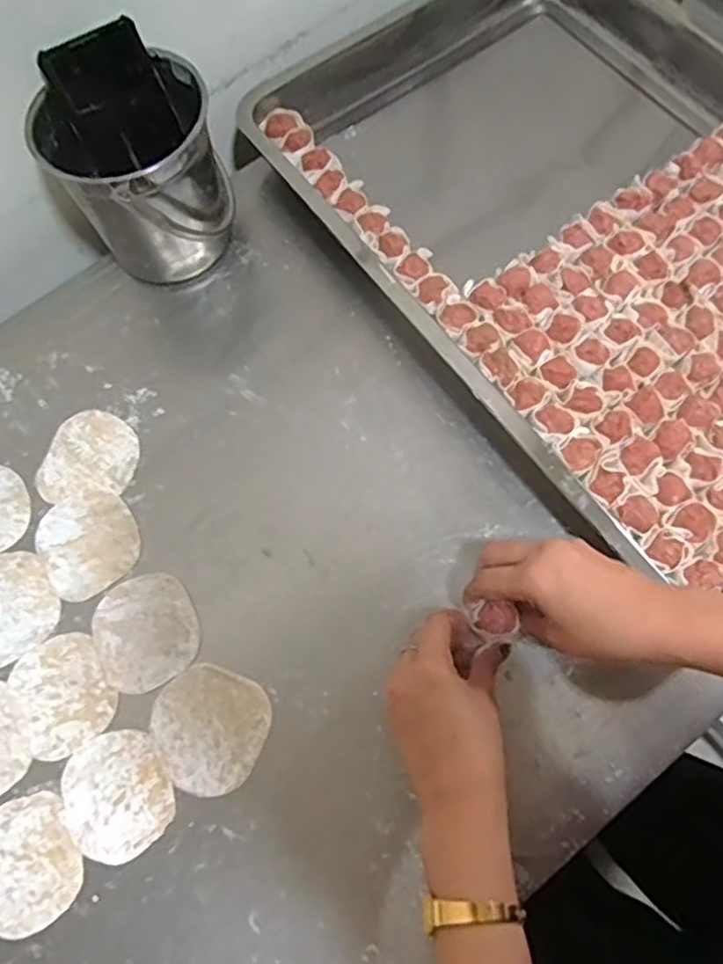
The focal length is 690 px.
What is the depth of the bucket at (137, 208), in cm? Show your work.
Edge pixels: (147, 49), (223, 254)
Physical size ≈ 18.2 cm
Size in pixels = sqrt((223 - 147)^2 + (254 - 49)^2) = 219 px
Distance = focal length * physical size / size in pixels = 690 * 18.2 / 219 = 57.3 cm
